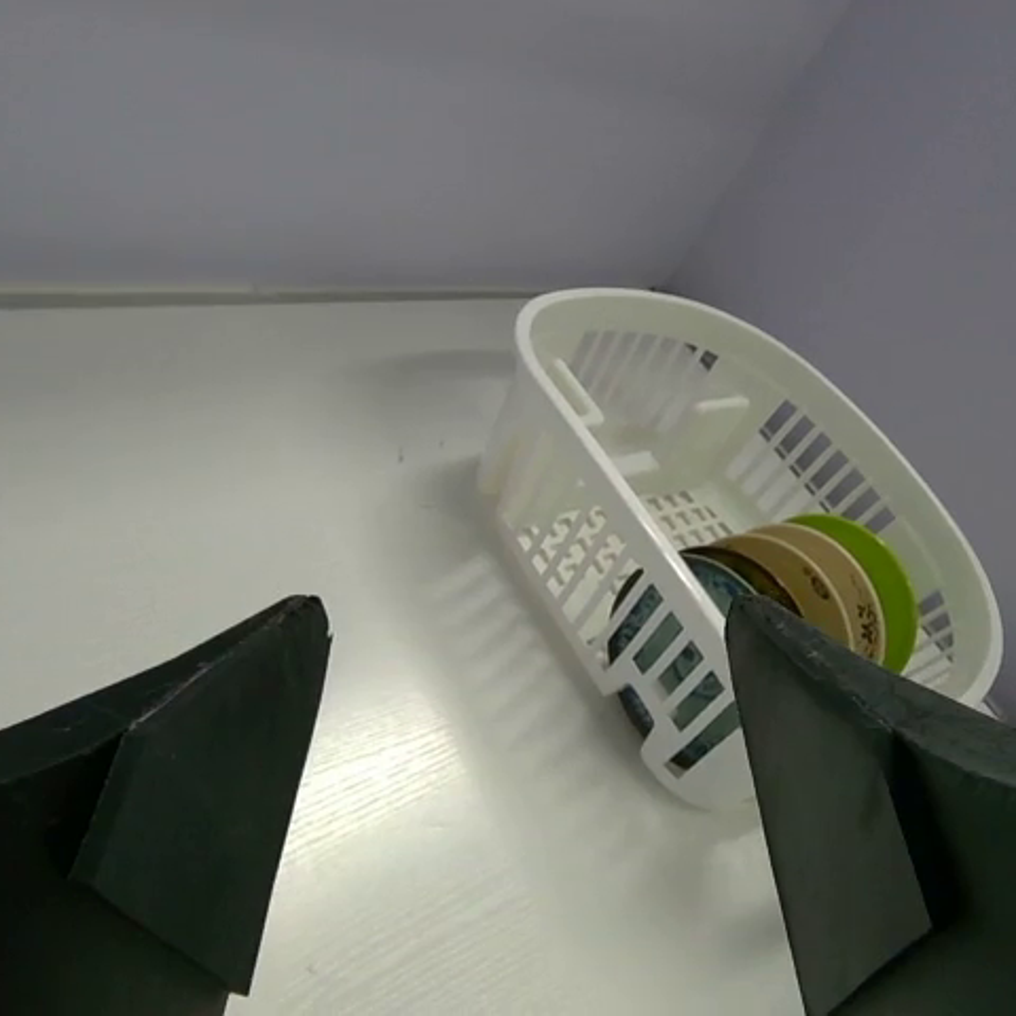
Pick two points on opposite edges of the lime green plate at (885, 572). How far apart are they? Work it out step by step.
Actual size ≈ 11.2 cm
Opposite edges: (828, 515), (913, 646)
Apparent size = sqrt((913 - 828)^2 + (646 - 515)^2) = 156 px
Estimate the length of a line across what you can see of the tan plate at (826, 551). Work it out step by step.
Actual size ≈ 10.4 cm
Opposite edges: (786, 524), (884, 638)
Apparent size = sqrt((884 - 786)^2 + (638 - 524)^2) = 150 px
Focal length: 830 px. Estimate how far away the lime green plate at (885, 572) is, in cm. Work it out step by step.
Depth = focal length * actual size / apparent size = 830 * 11.2 / 156 = 59.6 cm
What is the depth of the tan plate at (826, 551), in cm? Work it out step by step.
Depth = focal length * actual size / apparent size = 830 * 10.4 / 150 = 57.5 cm
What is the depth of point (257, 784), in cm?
11.5
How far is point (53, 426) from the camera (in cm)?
55.3
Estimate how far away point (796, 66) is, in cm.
88.5
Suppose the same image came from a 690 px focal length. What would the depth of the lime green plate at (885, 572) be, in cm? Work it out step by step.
Depth = focal length * actual size / apparent size = 690 * 11.2 / 156 = 49.5 cm
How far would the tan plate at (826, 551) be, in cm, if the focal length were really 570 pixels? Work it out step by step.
Depth = focal length * actual size / apparent size = 570 * 10.4 / 150 = 39.5 cm
